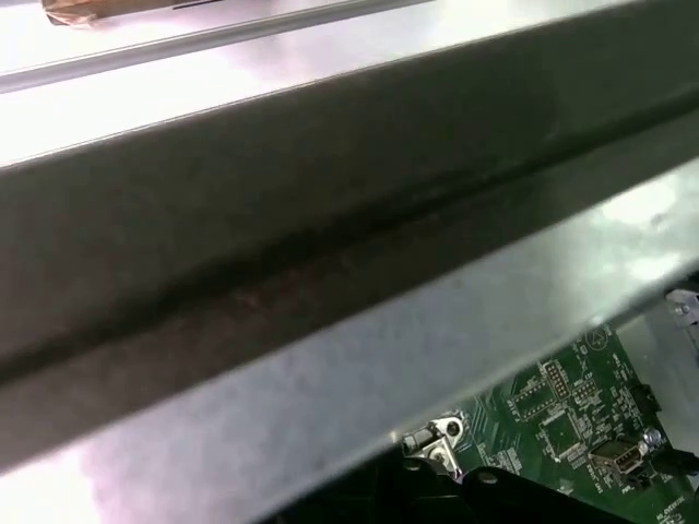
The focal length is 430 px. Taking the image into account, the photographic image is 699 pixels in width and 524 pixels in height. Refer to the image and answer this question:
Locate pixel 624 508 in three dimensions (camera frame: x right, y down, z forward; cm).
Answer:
(12.2, 10.6, 18.9)

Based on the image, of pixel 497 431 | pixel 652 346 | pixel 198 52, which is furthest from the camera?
pixel 652 346

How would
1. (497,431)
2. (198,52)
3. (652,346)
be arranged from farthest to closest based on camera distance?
1. (652,346)
2. (198,52)
3. (497,431)

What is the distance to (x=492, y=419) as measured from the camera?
18.2cm

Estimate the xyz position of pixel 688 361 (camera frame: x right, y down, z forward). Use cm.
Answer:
(18.2, 5.0, 22.9)

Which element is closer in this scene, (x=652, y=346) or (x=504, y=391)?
(x=504, y=391)

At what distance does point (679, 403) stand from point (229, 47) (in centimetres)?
29.1

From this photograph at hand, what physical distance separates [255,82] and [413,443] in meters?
0.178

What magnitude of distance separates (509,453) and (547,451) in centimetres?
1.9

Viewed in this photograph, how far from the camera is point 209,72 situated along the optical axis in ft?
0.665

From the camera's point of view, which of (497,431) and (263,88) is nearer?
(497,431)

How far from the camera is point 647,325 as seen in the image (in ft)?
0.751

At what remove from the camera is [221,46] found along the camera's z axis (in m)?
0.208

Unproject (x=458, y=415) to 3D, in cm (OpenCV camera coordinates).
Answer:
(4.6, 6.1, 17.9)

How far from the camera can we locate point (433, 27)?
23.8 centimetres

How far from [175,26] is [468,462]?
0.777ft

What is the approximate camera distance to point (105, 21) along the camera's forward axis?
19.7cm

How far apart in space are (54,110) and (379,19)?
0.540 ft

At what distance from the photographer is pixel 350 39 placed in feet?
0.735

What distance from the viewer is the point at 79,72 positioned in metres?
0.189

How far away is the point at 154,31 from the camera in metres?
0.202
